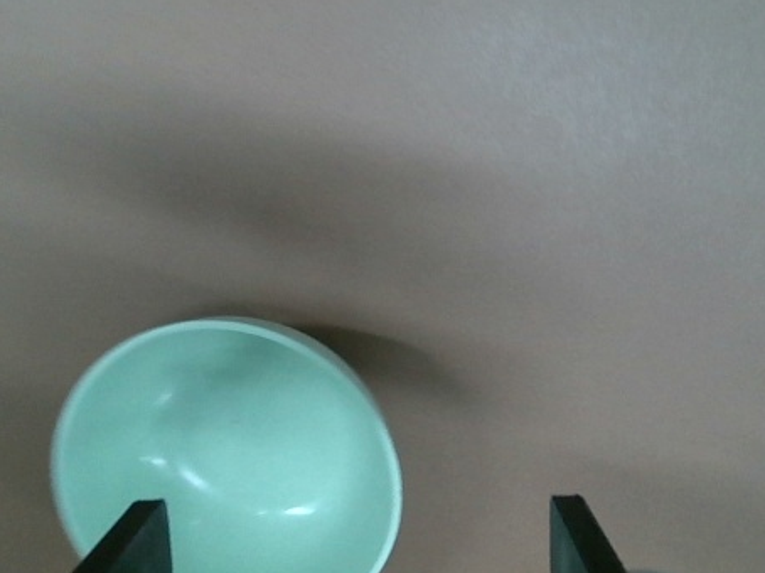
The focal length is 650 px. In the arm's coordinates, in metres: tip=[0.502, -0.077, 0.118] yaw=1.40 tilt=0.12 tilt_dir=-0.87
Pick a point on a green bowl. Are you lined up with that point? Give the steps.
Green bowl: at (235, 422)
Spot straight below the gripper: (398, 347)
Offset right in the image: about -0.073 m
Offset up in the image: about -0.035 m
Image right, in the arm's axes = (cos(yaw), sin(yaw)) = (cos(1.40), sin(1.40)) = (0.170, 0.985)
Image up, in the arm's axes = (-sin(yaw), cos(yaw)) = (-0.985, 0.170)
Move = offset right * image right + offset up * image up = -0.073 * (0.170, 0.985) + (-0.035) * (-0.985, 0.170) = (0.022, -0.078) m
New position = tip + move = (0.502, -0.077) + (0.022, -0.078) = (0.524, -0.155) m
Length of the move = sqrt(0.022^2 + (-0.078)^2) = 0.081 m
Lined up (within 0.02 m)? 0.081 >= 0.02, so no
